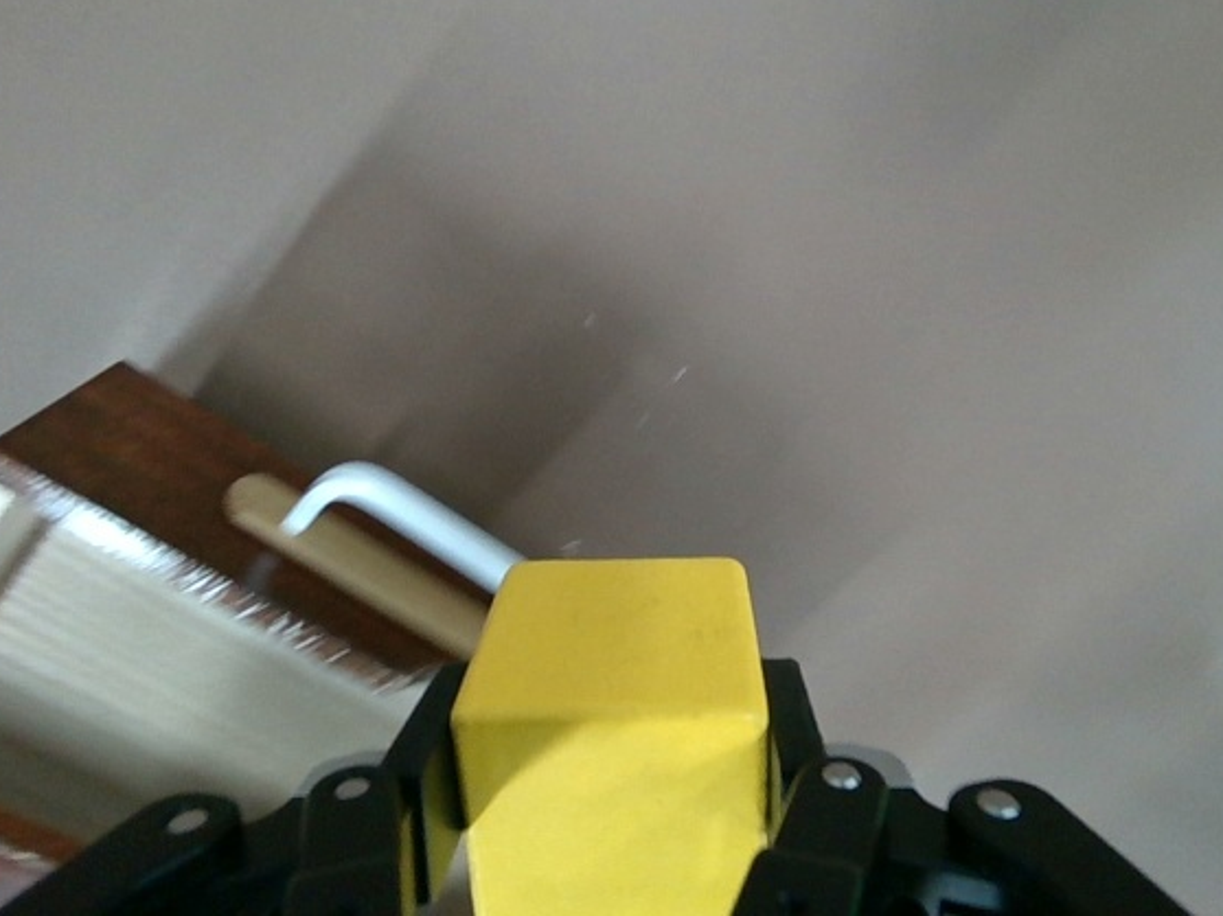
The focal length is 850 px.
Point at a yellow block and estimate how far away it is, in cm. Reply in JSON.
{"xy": [616, 728], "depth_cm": 13.5}
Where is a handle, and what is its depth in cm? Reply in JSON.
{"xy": [395, 518], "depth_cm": 29.7}
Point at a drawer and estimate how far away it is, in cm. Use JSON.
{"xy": [121, 630], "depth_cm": 33.6}
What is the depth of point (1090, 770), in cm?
58.4
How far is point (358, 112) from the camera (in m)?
0.379
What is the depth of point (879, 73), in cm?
38.7
